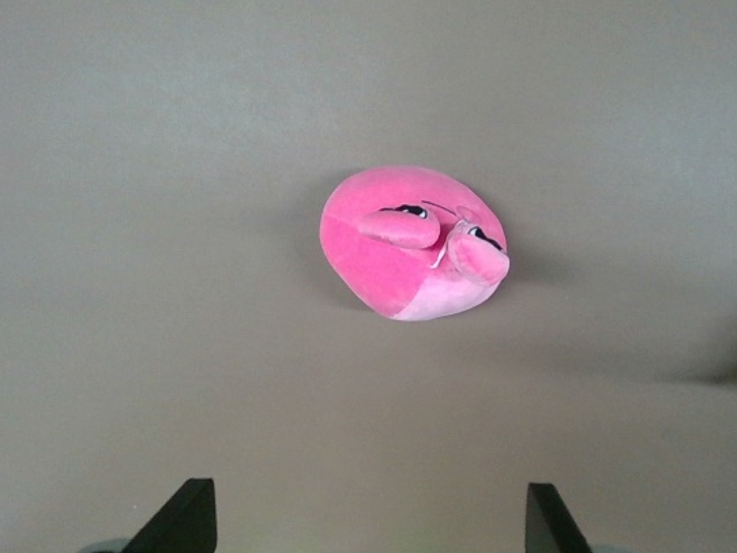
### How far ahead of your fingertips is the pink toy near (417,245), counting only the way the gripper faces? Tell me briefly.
About 25.1 centimetres.

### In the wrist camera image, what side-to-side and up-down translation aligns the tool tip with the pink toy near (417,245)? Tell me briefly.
About 2.0 centimetres to the right and 9.5 centimetres up.

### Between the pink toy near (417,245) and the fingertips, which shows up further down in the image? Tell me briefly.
The fingertips are further down in the image.

